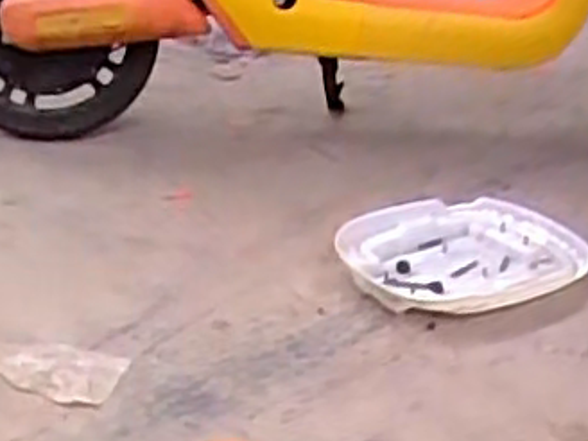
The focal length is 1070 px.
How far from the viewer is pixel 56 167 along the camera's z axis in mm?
1775

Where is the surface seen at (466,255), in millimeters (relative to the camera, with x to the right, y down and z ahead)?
(253, 51, 1557)

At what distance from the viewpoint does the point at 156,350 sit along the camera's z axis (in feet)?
4.220

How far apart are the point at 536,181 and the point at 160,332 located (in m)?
0.796

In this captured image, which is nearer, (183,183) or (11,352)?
(11,352)

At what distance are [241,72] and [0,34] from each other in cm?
67.5

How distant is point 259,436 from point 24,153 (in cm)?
88.0

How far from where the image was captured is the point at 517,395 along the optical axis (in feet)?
4.081

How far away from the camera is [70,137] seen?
193.8 centimetres

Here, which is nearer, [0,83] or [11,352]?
[11,352]

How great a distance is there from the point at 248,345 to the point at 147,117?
0.819 meters

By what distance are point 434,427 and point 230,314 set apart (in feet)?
1.070

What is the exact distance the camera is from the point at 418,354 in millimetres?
1326

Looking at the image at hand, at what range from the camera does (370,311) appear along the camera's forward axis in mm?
1406

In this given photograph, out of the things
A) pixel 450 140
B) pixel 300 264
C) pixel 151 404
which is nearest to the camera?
pixel 151 404

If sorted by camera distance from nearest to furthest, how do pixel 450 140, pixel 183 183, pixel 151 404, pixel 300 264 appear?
pixel 151 404 → pixel 300 264 → pixel 183 183 → pixel 450 140

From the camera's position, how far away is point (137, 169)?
1758 millimetres

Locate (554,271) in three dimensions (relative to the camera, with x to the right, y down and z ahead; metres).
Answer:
(0.368, 0.072, 1.502)

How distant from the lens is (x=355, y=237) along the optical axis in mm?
1513

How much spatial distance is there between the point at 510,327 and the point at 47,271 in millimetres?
609

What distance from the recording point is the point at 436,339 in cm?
134.2

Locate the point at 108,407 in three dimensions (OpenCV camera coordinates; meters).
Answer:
(-0.201, 0.203, 1.173)

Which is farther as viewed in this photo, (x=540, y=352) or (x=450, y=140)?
(x=450, y=140)
